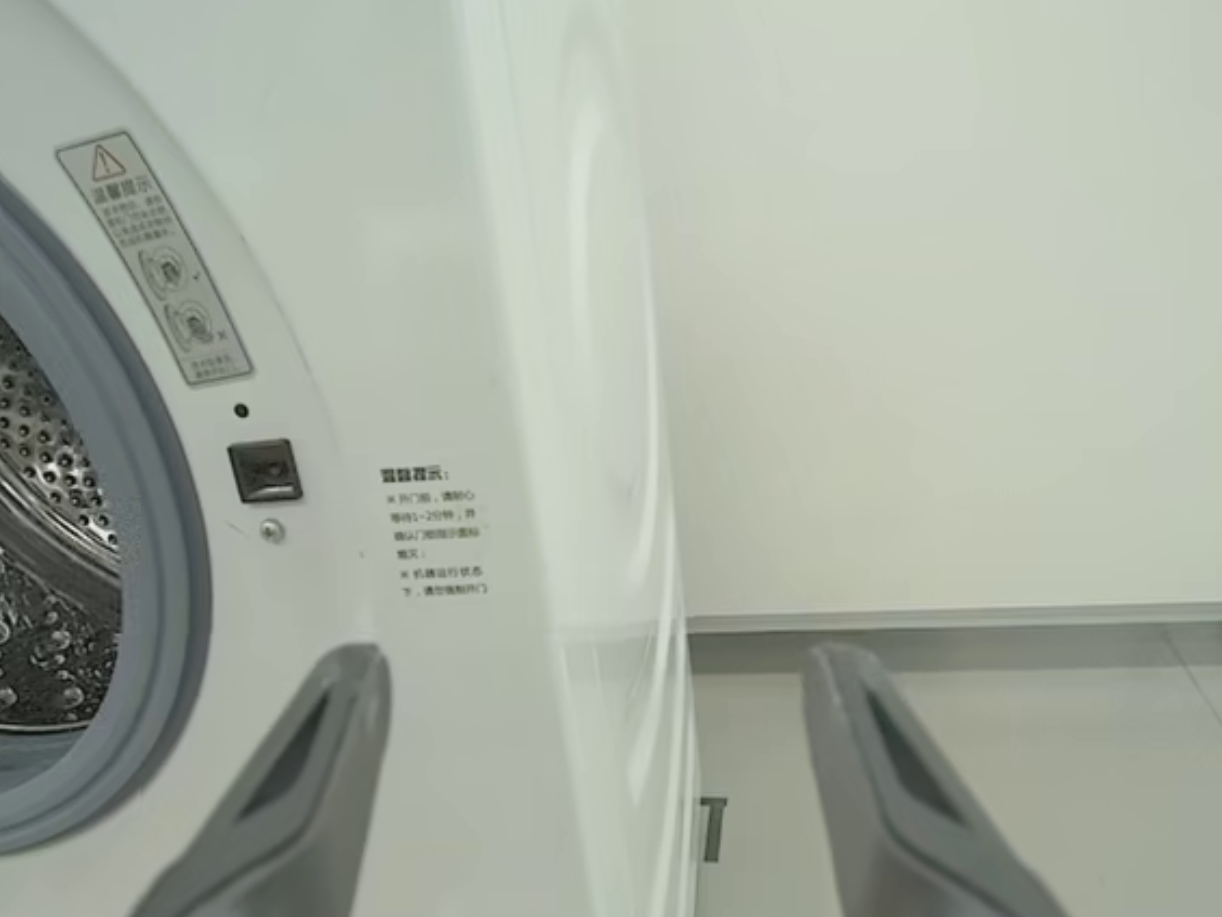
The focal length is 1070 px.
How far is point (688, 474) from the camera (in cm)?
89.3
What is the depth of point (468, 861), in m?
0.360
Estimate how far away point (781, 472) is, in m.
0.880
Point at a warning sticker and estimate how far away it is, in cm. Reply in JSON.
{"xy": [435, 520], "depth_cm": 30.5}
